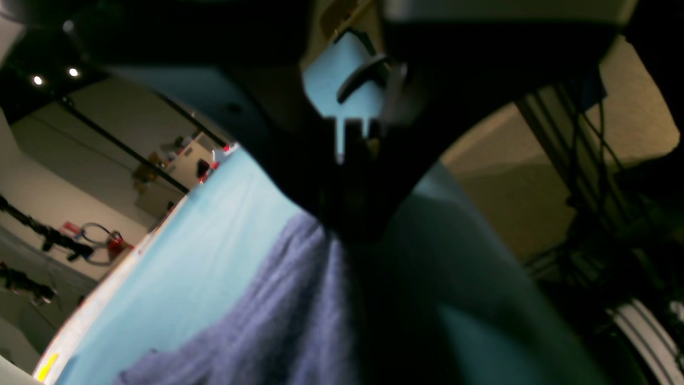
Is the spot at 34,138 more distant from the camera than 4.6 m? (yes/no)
no

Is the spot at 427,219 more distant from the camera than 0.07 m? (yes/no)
yes

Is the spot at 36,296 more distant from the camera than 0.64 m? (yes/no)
yes

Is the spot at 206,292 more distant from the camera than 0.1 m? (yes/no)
yes

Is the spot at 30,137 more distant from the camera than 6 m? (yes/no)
no

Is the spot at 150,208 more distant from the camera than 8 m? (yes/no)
no

